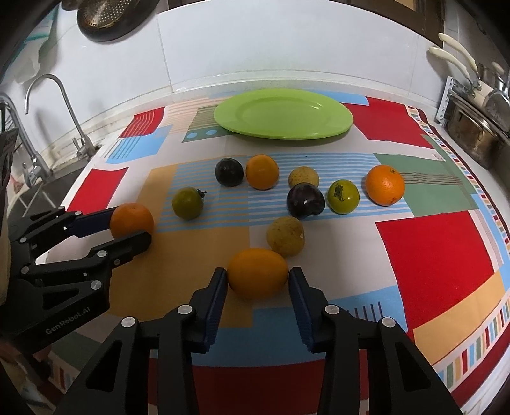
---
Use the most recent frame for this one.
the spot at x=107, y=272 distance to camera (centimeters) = 9
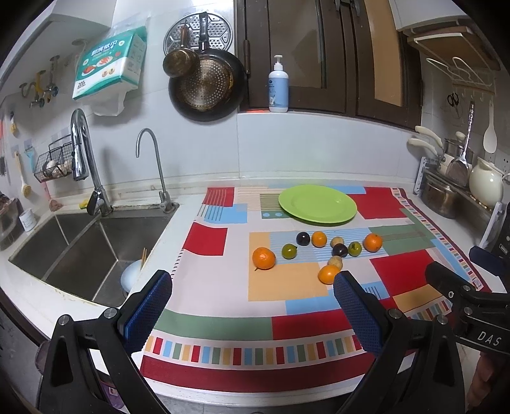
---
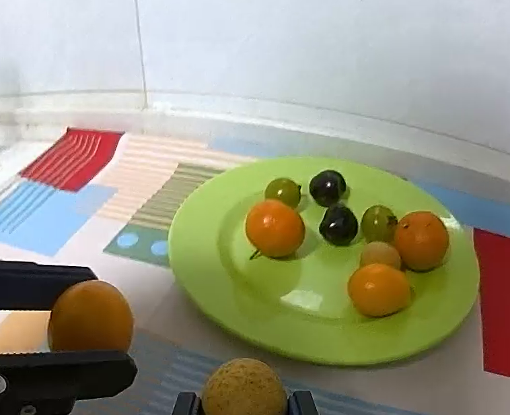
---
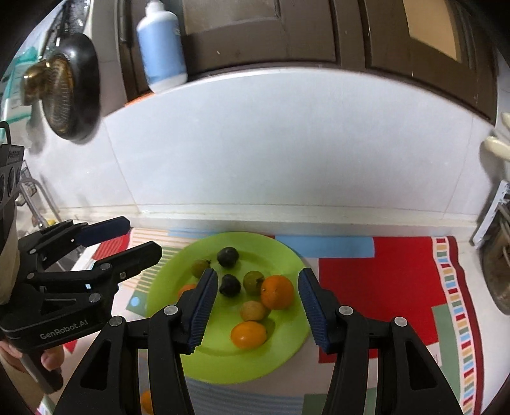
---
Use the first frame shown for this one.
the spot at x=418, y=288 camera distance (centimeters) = 11
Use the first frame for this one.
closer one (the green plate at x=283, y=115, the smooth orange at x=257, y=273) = smooth orange
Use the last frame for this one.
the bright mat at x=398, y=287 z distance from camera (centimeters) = 21
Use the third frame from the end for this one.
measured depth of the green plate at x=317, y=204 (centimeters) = 52
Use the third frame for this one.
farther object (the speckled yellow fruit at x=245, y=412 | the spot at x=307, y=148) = spot at x=307, y=148
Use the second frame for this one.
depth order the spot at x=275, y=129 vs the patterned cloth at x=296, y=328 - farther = spot at x=275, y=129
